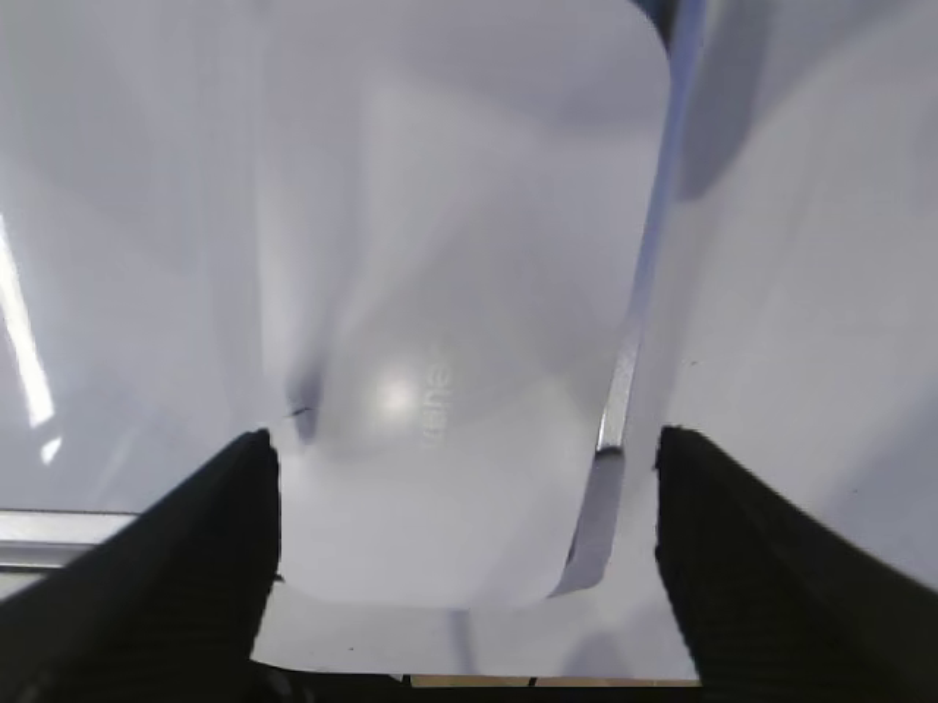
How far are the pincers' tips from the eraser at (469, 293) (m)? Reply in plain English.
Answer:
I'd put it at 0.031 m.
